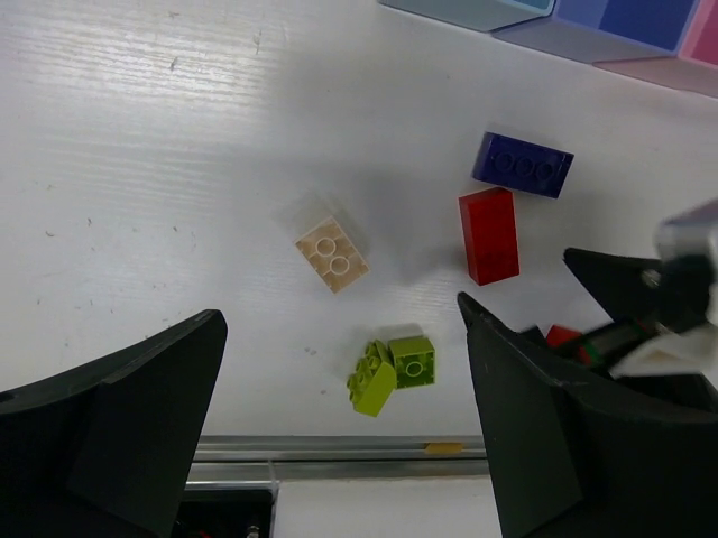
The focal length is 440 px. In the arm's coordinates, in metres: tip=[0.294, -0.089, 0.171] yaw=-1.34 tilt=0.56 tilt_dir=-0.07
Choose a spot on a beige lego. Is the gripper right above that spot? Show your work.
Beige lego: pixel (332, 253)
Where the gripper would land: (308, 216)
Offset right in the picture ≈ 0.014 m
Offset up in the picture ≈ -0.021 m
Picture right, in the arm's axes = (cos(yaw), sin(yaw)) = (cos(-1.34), sin(-1.34)) = (0.229, -0.973)
Picture up, in the arm's axes = (-sin(yaw), cos(yaw)) = (0.973, 0.229)
Move = offset right · picture right + offset up · picture up = 0.014 · (0.229, -0.973) + (-0.021) · (0.973, 0.229) = (-0.017, -0.018) m
Target = tip + move = (0.294, -0.089) + (-0.017, -0.018) = (0.277, -0.107) m
Length of the move = √((-0.017)² + (-0.018)²) = 0.025 m
Lined up (within 0.02 m)? 0.025 ≥ 0.02, so no
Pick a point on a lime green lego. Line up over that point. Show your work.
Lime green lego: pixel (389, 372)
Where the gripper would land: (308, 216)
Offset right in the picture ≈ 0.053 m
Offset up in the picture ≈ -0.110 m
Picture right, in the arm's axes = (cos(yaw), sin(yaw)) = (cos(-1.34), sin(-1.34)) = (0.229, -0.973)
Picture up, in the arm's axes = (-sin(yaw), cos(yaw)) = (0.973, 0.229)
Move = offset right · picture right + offset up · picture up = 0.053 · (0.229, -0.973) + (-0.110) · (0.973, 0.229) = (-0.095, -0.077) m
Target = tip + move = (0.294, -0.089) + (-0.095, -0.077) = (0.199, -0.166) m
Length of the move = √((-0.095)² + (-0.077)²) = 0.122 m
Already lined up (within 0.02 m)? 0.122 ≥ 0.02, so no
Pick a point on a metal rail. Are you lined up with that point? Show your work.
Metal rail: pixel (337, 454)
Where the gripper would land: (308, 216)
Offset right in the picture ≈ 0.019 m
Offset up in the picture ≈ -0.215 m
Picture right, in the arm's axes = (cos(yaw), sin(yaw)) = (cos(-1.34), sin(-1.34)) = (0.229, -0.973)
Picture up, in the arm's axes = (-sin(yaw), cos(yaw)) = (0.973, 0.229)
Move = offset right · picture right + offset up · picture up = 0.019 · (0.229, -0.973) + (-0.215) · (0.973, 0.229) = (-0.205, -0.068) m
Target = tip + move = (0.294, -0.089) + (-0.205, -0.068) = (0.089, -0.157) m
Length of the move = √((-0.205)² + (-0.068)²) = 0.216 m
Lined up (within 0.02 m)? 0.216 ≥ 0.02, so no
